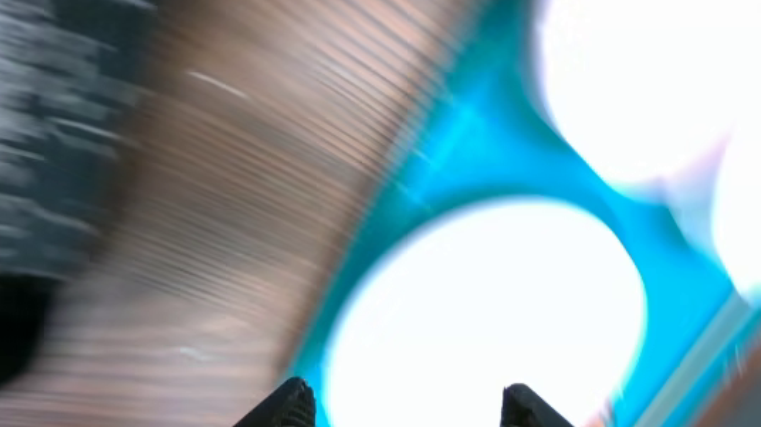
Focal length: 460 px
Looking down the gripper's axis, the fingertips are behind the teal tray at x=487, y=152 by 6 in.
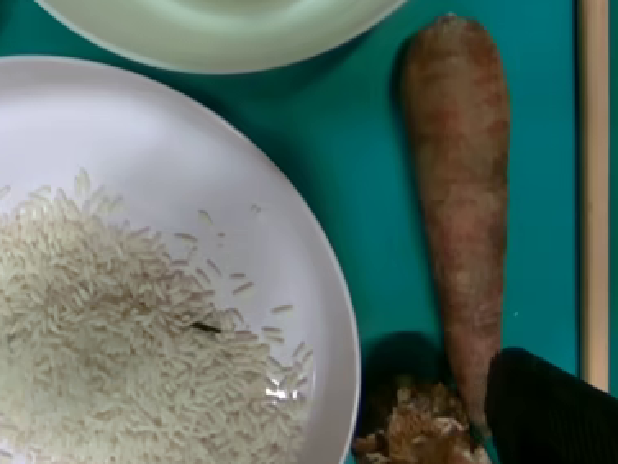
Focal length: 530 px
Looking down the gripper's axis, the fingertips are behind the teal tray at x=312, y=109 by 3 in.
